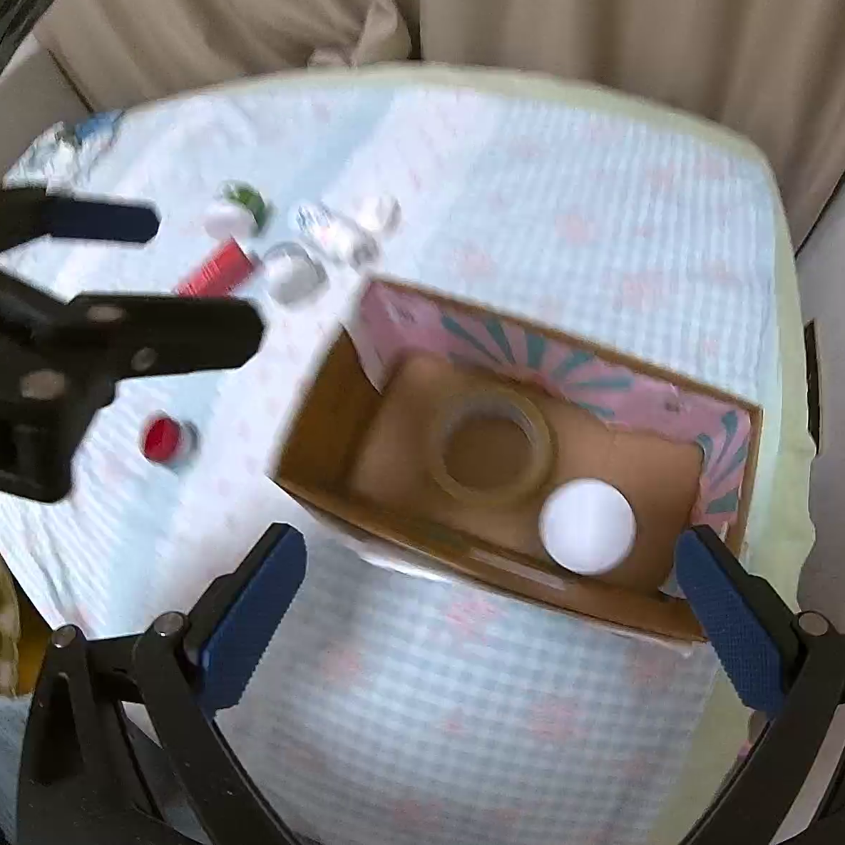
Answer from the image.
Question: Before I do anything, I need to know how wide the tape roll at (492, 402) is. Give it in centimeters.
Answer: ~9.9 cm

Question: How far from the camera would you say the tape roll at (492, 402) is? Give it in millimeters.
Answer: ~345 mm

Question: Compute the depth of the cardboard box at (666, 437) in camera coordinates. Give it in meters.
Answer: ~0.339 m

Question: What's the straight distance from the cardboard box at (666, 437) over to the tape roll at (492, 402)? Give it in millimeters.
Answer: ~147 mm

